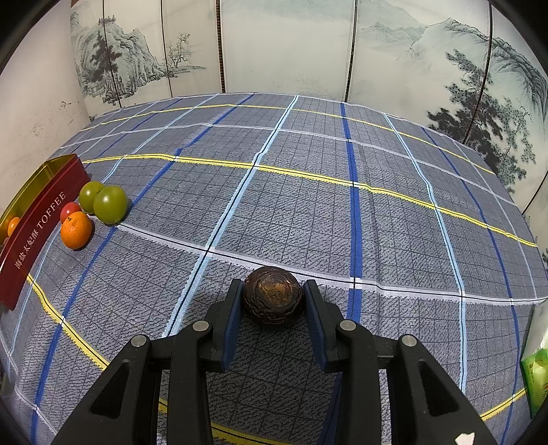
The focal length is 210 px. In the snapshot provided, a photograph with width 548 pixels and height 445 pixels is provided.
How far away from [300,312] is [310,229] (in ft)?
0.23

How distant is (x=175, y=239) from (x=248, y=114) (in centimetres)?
27.2

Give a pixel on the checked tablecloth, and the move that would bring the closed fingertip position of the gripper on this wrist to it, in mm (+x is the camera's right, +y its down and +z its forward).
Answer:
(308, 192), offset (32, -72, 57)

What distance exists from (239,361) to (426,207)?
221 millimetres

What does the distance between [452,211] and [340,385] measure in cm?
22.2

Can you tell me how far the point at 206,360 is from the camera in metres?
0.06

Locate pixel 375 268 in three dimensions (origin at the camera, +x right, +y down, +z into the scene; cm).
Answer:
(7.4, 2.6, 13.5)

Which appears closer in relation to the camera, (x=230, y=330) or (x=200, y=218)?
(x=230, y=330)

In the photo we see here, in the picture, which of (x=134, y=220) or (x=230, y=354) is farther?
(x=134, y=220)

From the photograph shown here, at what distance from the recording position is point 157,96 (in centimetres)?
94.3

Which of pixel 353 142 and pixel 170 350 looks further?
pixel 353 142

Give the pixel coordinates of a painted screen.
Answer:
(291, 45)

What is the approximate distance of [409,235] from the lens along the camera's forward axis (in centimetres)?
15.4

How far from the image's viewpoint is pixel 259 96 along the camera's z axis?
1.350ft

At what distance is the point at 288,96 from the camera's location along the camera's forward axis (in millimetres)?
411

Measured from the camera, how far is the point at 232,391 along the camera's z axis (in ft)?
0.29

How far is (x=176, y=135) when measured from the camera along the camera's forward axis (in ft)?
0.91

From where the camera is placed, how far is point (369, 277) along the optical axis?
0.428ft

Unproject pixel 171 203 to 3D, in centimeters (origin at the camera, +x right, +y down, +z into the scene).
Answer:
(-9.3, -2.7, 17.8)
